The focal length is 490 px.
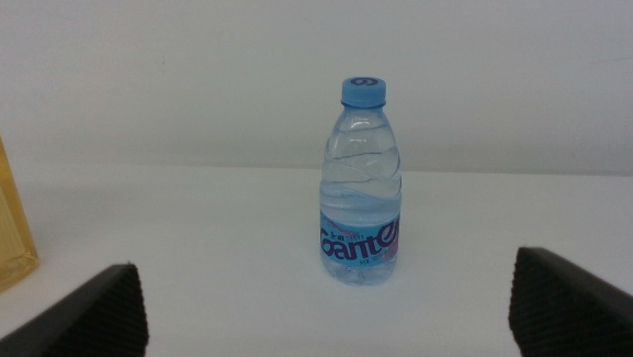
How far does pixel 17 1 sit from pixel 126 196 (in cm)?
28.1

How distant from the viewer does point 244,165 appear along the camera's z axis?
669 millimetres

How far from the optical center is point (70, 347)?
9.2 centimetres

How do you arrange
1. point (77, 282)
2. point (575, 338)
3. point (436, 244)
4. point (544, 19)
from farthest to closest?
point (544, 19) → point (436, 244) → point (77, 282) → point (575, 338)

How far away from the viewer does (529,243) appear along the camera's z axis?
46.2 centimetres

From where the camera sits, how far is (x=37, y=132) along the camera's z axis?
661 mm

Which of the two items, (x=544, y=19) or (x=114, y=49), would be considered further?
(x=114, y=49)

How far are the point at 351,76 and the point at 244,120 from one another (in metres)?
0.150

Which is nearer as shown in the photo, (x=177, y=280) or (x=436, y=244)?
(x=177, y=280)

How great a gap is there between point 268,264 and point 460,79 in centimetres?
33.4

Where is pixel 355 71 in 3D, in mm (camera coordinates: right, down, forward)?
(48, -130, 604)

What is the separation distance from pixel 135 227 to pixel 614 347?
0.459m

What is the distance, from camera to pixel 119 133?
657 mm

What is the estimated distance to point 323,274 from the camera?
0.417 m

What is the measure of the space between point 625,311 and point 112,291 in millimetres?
100

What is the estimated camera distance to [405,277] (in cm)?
41.5

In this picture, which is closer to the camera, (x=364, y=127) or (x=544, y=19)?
(x=364, y=127)

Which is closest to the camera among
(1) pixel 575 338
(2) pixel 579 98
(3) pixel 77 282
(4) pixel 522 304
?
(1) pixel 575 338

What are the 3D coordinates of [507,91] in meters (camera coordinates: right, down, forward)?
(0.229, -0.104, 0.604)

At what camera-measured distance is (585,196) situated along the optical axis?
0.547 metres

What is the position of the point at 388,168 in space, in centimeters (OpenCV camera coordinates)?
(5.2, -0.7, 35.4)

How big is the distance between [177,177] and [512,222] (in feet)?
1.219

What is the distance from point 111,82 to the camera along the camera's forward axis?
62.8cm
